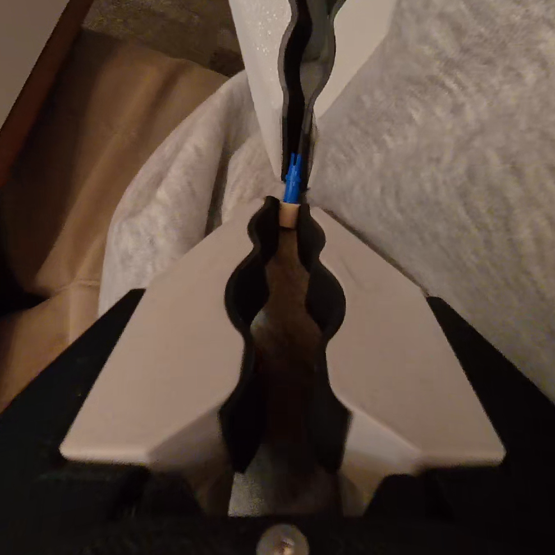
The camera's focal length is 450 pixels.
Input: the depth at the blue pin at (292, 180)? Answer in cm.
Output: 14.2 centimetres.
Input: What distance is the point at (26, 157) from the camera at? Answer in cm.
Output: 23.2 centimetres.
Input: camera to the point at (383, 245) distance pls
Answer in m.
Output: 0.115 metres.
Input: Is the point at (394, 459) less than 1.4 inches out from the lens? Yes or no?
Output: No.
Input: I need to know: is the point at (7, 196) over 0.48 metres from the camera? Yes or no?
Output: No.
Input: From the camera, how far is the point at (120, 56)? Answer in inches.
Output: 10.7 inches.
